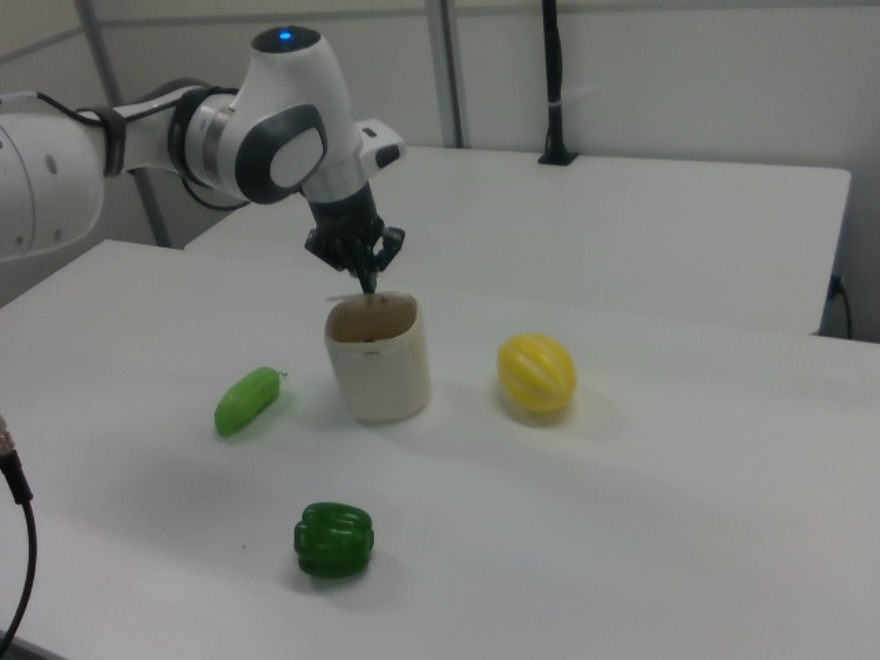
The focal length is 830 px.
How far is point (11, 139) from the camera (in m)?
0.615
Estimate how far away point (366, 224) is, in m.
0.978
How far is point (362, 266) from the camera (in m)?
1.045
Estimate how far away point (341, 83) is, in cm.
85.9
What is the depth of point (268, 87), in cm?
80.4
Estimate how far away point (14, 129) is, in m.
0.617
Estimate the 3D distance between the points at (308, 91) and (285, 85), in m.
0.026
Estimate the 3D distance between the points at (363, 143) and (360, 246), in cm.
13.5
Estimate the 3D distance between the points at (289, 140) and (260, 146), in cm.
2.9
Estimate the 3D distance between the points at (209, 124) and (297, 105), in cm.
8.7
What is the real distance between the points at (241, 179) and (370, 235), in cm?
22.9
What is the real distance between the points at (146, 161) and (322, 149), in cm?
17.6
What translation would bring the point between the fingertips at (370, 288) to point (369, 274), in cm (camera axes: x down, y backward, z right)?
-1.6, 3.0, 0.1
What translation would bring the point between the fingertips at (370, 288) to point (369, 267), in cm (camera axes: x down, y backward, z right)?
-2.3, 4.8, 0.2
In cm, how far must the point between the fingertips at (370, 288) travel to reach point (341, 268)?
5.4
